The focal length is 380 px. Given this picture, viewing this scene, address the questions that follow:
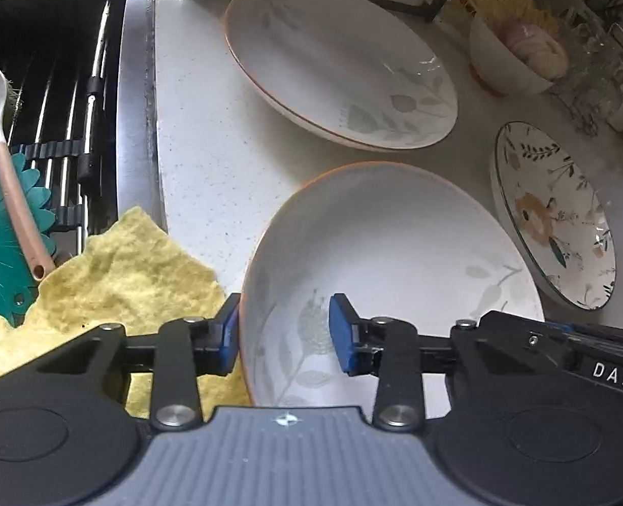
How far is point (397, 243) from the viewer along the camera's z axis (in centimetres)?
21.3

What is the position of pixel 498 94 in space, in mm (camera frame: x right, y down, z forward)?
(211, -169, 359)

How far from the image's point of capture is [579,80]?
390 millimetres

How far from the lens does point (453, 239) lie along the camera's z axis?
0.714 ft

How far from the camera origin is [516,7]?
289 millimetres

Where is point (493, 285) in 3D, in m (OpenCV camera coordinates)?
(0.111, 0.022, 0.215)

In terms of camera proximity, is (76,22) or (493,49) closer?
(76,22)

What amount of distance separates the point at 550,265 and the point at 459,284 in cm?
12.2

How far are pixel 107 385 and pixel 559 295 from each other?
0.28 m

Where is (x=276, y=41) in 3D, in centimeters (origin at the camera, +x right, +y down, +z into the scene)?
(-2.5, -16.0, 25.8)

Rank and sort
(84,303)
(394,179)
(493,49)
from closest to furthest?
(84,303), (394,179), (493,49)

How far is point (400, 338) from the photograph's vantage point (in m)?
0.10

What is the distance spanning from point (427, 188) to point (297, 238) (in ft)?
0.28

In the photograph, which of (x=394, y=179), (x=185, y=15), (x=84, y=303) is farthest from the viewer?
(x=185, y=15)

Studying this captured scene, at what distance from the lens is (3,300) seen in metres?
0.19

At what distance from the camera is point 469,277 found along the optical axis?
21.7cm

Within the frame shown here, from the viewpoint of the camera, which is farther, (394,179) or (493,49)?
(493,49)

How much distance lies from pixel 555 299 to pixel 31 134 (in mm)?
438

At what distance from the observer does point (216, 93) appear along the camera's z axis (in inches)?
8.83

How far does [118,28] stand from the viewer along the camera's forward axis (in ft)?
0.74

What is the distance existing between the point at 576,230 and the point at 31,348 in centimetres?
43.4

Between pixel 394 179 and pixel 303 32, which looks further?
pixel 303 32

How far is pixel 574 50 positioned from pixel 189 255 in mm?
525
